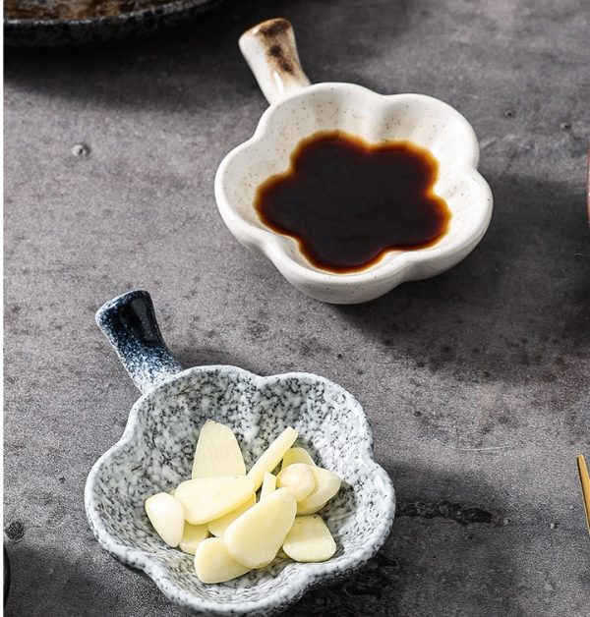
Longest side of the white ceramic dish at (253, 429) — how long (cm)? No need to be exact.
12 centimeters

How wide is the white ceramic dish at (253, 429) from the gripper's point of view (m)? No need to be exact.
0.08 meters

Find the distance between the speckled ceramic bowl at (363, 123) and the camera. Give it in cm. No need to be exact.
57 centimeters

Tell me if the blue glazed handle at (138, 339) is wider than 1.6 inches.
no

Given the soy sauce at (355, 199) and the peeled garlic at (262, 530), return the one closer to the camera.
the peeled garlic

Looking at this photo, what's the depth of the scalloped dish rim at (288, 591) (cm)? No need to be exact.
43 centimeters

